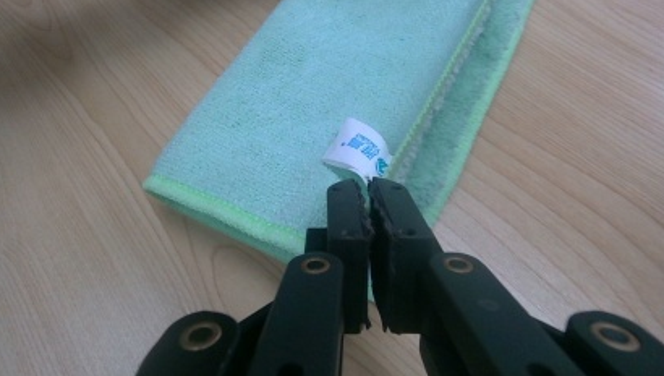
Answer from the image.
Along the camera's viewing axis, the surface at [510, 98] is 0.170 meters out.
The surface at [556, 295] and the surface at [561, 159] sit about 0.060 meters from each other.
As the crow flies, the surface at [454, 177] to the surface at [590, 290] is 0.065 meters.
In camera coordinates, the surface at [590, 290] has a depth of 0.129 meters.
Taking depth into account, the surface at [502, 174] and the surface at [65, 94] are 0.243 meters apart.
